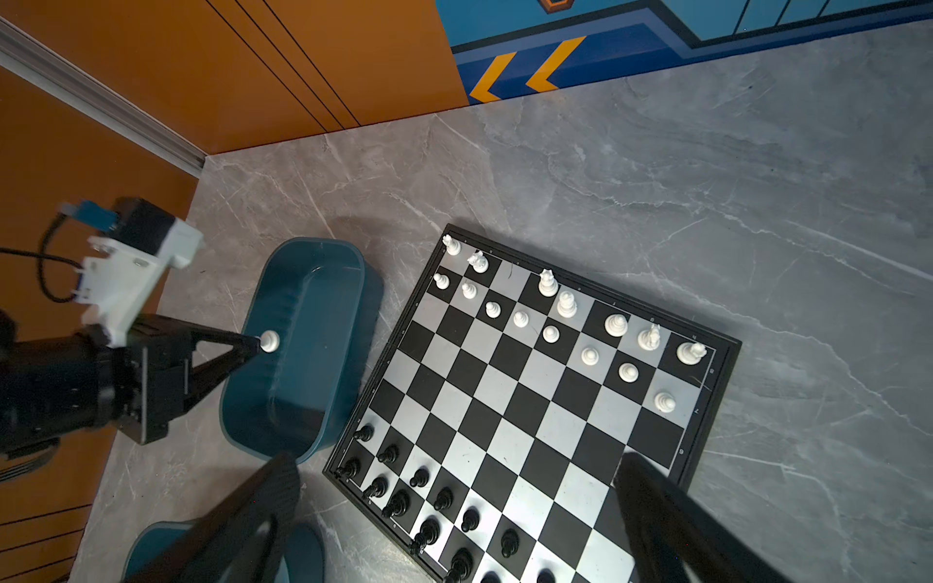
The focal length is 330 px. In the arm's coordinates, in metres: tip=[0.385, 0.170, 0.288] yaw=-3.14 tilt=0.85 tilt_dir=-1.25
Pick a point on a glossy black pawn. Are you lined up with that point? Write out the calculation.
Glossy black pawn: pixel (471, 517)
Going straight down, the gripper lands at: (539, 421)
Gap right in the picture ≈ -0.069 m
Gap up in the picture ≈ -0.081 m
Picture right, in the arm's axes = (cos(yaw), sin(yaw)) = (cos(-3.14), sin(-3.14)) = (-1.000, -0.002)
Picture up, in the arm's axes = (-sin(yaw), cos(yaw)) = (0.002, -1.000)
Move = gap right × picture right + gap up × picture up = -0.069 × (-1.000, -0.002) + (-0.081) × (0.002, -1.000) = (0.069, 0.081) m
Target = tip + move = (0.385, 0.170) + (0.069, 0.081) = (0.454, 0.251) m
Length of the move = √(0.069² + 0.081²) = 0.106 m
Lined up (within 0.02 m)? 0.106 ≥ 0.02, so no
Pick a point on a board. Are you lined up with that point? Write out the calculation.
Board: pixel (520, 423)
Going straight down, the gripper lands at: (539, 421)
Gap right in the picture ≈ -0.019 m
Gap up in the picture ≈ -0.003 m
Picture right, in the arm's axes = (cos(yaw), sin(yaw)) = (cos(-3.14), sin(-3.14)) = (-1.000, -0.002)
Picture up, in the arm's axes = (-sin(yaw), cos(yaw)) = (0.002, -1.000)
Move = gap right × picture right + gap up × picture up = -0.019 × (-1.000, -0.002) + (-0.003) × (0.002, -1.000) = (0.019, 0.003) m
Target = tip + move = (0.385, 0.170) + (0.019, 0.003) = (0.404, 0.173) m
Length of the move = √(0.019² + 0.003²) = 0.019 m
Lined up (within 0.02 m)? 0.019 < 0.02, so yes
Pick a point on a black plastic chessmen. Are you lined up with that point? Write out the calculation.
Black plastic chessmen: pixel (510, 537)
Going straight down, the gripper lands at: (539, 421)
Gap right in the picture ≈ -0.033 m
Gap up in the picture ≈ -0.093 m
Picture right, in the arm's axes = (cos(yaw), sin(yaw)) = (cos(-3.14), sin(-3.14)) = (-1.000, -0.002)
Picture up, in the arm's axes = (-sin(yaw), cos(yaw)) = (0.002, -1.000)
Move = gap right × picture right + gap up × picture up = -0.033 × (-1.000, -0.002) + (-0.093) × (0.002, -1.000) = (0.033, 0.093) m
Target = tip + move = (0.385, 0.170) + (0.033, 0.093) = (0.418, 0.263) m
Length of the move = √(0.033² + 0.093²) = 0.099 m
Lined up (within 0.02 m)? 0.099 ≥ 0.02, so no
